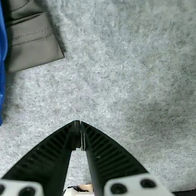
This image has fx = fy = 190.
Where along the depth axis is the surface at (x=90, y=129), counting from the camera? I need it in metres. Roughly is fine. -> 0.12 metres
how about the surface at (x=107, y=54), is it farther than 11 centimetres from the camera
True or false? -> true
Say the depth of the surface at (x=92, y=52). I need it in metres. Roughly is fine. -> 0.18 metres
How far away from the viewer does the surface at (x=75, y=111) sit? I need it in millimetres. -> 216 millimetres
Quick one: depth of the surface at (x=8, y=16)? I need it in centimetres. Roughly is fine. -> 15 centimetres
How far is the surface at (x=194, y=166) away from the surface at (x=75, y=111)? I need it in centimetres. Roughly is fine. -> 19 centimetres
